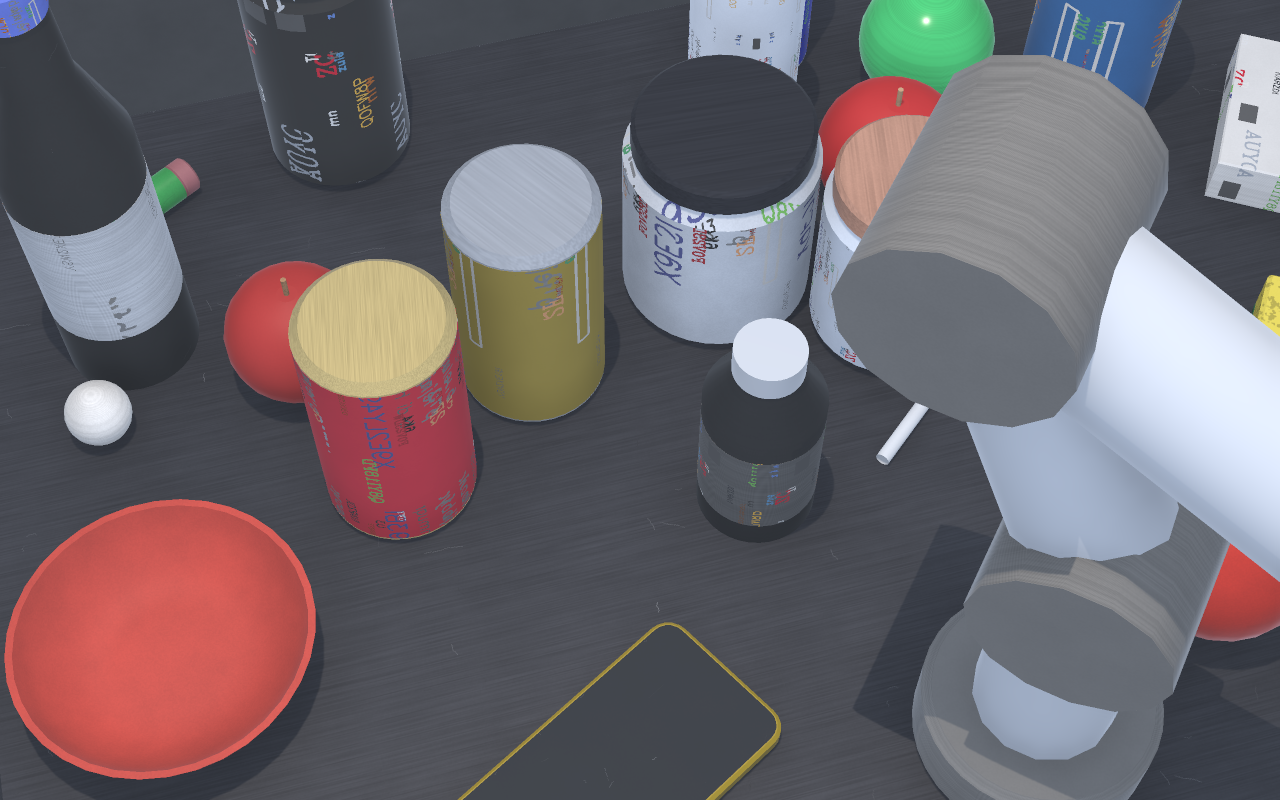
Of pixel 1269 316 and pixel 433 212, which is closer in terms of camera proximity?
pixel 1269 316

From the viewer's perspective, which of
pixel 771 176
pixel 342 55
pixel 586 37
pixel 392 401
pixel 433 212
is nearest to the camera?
pixel 392 401

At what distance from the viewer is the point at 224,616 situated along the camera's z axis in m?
0.80

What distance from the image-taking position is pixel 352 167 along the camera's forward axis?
0.92m

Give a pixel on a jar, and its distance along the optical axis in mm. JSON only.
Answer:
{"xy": [719, 196], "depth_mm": 792}

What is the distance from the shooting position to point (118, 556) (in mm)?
803

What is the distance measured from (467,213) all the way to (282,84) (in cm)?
15.4

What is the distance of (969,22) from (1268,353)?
41.2 centimetres

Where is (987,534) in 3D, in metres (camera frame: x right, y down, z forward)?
(0.152, 0.059, 0.829)

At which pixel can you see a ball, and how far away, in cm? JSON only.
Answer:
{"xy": [925, 38], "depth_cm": 90.9}

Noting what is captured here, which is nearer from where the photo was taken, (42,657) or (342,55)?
(42,657)

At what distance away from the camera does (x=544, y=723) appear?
77.3cm

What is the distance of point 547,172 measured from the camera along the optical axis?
2.562ft

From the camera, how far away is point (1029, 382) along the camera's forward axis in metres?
0.53

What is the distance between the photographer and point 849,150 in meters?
0.81

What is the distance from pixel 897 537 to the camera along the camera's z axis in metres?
0.83

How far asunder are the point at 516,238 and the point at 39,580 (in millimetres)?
243

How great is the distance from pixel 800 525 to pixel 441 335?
0.631 feet

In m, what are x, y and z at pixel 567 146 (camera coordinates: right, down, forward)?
(-0.036, -0.126, 0.947)
